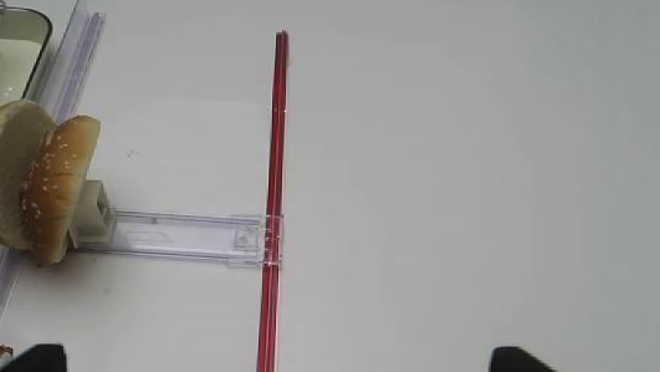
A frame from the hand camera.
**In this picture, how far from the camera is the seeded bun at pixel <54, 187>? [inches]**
roughly 12.8 inches

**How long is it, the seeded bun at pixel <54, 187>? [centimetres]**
roughly 8.2 centimetres

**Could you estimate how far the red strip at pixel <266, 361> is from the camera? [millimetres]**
roughly 360 millimetres

